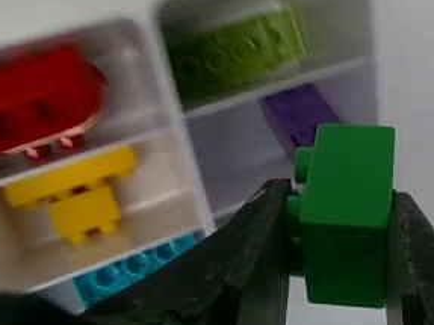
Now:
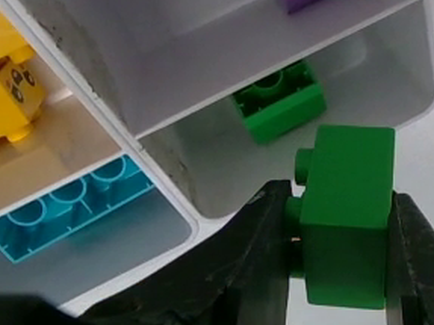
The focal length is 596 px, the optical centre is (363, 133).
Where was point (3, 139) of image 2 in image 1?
[96, 230]
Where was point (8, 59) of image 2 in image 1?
[113, 176]
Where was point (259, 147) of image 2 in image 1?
hidden
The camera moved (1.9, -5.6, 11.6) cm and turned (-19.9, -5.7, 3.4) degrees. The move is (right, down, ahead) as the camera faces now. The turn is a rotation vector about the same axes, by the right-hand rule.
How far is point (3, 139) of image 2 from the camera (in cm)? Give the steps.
Same point in image 1: (96, 230)
Lens distortion: small
Corrected for the turn = (96, 230) rotated by (19.9, 5.7, -3.4) degrees = (165, 35)
Shift in x = 165 - 3 = 162 px
Pixels from centre = 165 - 363 = -198 px
Depth = (focal length · move right - pixels from centre · move ahead) / shift = (596 · 1.9 - (-198) · 11.6) / 162 = (1132.4 - (-2296.8)) / 162 = 3429.2 / 162 = 21.2 cm
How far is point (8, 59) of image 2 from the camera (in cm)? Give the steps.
Same point in image 1: (113, 176)
Lens distortion: small
Corrected for the turn = (113, 176) rotated by (19.9, 5.7, -3.4) degrees = (171, -20)
Shift in x = 171 - 8 = 163 px
Pixels from centre = 171 - 363 = -192 px
Depth = (focal length · move right - pixels from centre · move ahead) / shift = (596 · 1.9 - (-192) · 11.6) / 163 = (1132.4 - (-2227.2)) / 163 = 3359.6 / 163 = 20.6 cm
